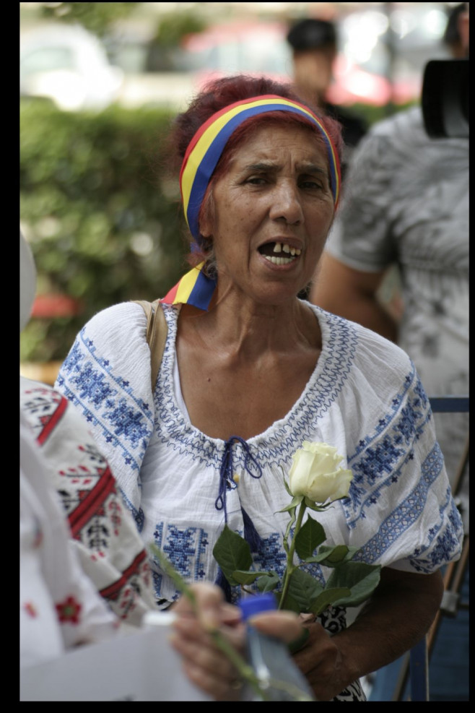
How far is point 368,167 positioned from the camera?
168 inches

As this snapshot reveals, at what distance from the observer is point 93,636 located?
1508 mm

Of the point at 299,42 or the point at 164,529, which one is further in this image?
the point at 299,42

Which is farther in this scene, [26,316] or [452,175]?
[452,175]

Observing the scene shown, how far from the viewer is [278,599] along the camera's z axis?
217 cm

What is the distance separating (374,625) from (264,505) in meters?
0.42

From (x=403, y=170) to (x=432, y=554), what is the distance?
2156 mm

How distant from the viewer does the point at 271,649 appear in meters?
1.34

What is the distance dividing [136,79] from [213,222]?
9.59 metres

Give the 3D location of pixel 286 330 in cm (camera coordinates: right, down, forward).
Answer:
(13, -7, 268)

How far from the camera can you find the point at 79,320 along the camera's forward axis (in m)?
8.64

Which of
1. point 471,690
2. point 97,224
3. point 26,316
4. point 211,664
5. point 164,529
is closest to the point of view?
point 211,664

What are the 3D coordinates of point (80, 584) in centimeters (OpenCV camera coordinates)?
(-24, 35, 152)

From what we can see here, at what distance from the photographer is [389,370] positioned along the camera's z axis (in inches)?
103

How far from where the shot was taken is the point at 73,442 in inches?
67.1

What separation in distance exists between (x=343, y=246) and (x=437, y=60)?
106 cm

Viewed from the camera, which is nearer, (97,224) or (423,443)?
(423,443)

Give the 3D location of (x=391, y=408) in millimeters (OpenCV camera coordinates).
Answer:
(399, 135, 2557)

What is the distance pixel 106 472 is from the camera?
67.4 inches

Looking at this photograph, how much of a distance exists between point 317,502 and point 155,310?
79 centimetres

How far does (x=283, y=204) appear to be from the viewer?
2.47 meters

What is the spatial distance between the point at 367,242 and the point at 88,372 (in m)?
2.13

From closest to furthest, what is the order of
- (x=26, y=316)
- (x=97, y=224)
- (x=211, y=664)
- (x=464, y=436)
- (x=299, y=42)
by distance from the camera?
(x=211, y=664)
(x=26, y=316)
(x=464, y=436)
(x=299, y=42)
(x=97, y=224)
